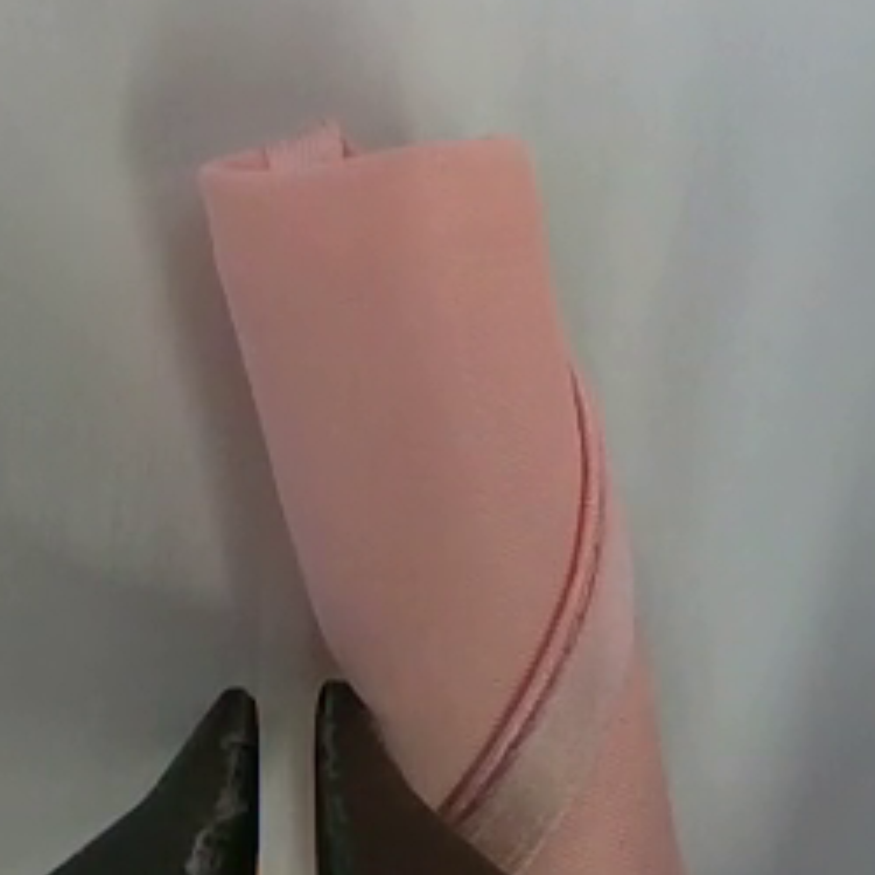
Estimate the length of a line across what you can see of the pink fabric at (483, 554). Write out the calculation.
True size: about 3.4 cm
Edge pixels: (311, 599), (616, 520)
Size in the image = sqrt((616 - 311)^2 + (599 - 520)^2) = 315 px
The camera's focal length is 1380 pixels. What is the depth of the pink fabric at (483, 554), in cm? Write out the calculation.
Depth = focal length * true size / size in the image = 1380 * 3.4 / 315 = 14.9 cm
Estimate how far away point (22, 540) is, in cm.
14.0
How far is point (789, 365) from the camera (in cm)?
18.0
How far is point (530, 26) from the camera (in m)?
0.156
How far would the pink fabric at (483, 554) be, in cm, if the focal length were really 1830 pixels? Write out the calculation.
Depth = focal length * true size / size in the image = 1830 * 3.4 / 315 = 19.8 cm
